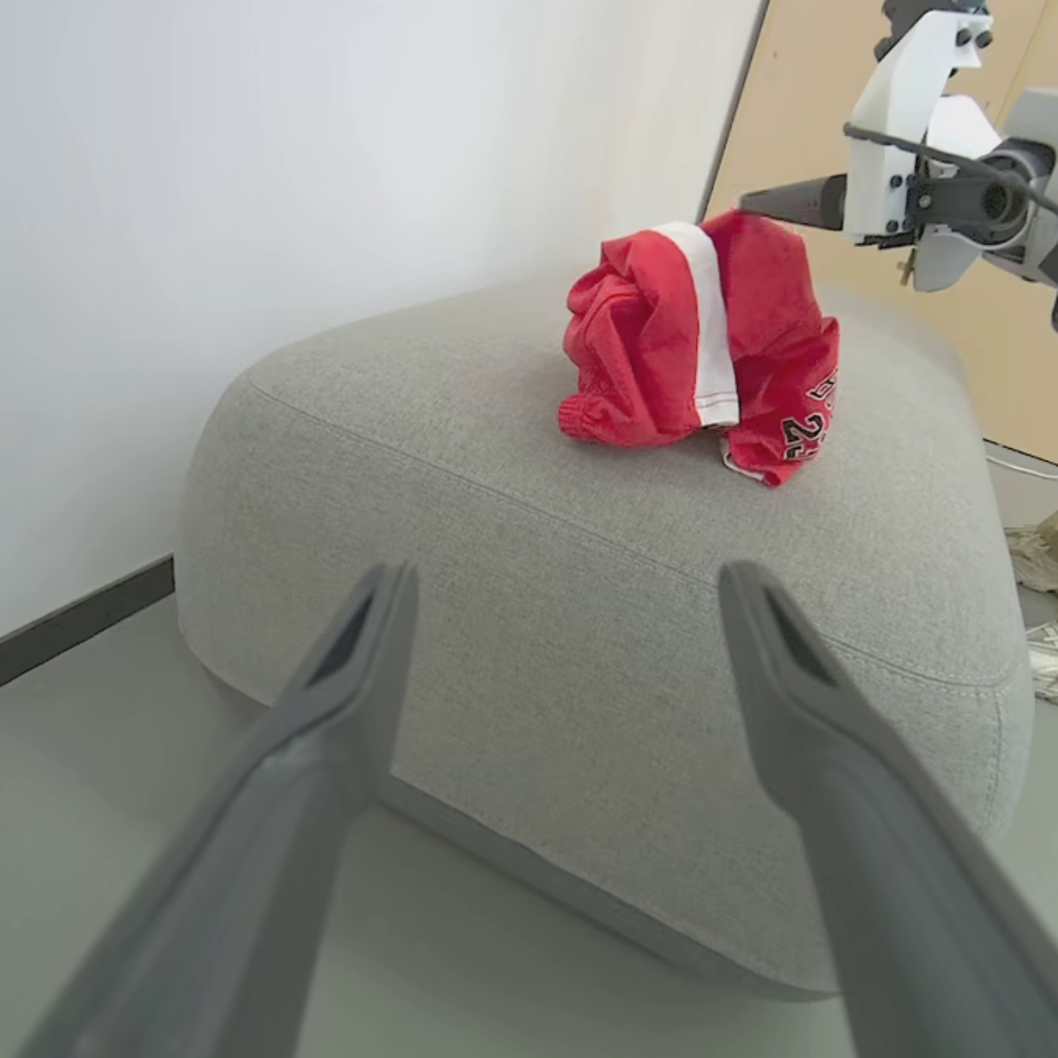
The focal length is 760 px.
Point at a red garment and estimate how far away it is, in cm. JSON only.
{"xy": [704, 337], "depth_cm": 42.3}
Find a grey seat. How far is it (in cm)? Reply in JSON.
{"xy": [386, 451], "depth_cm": 46.2}
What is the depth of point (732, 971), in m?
0.499
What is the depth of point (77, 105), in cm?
51.7
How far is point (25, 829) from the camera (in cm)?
55.9
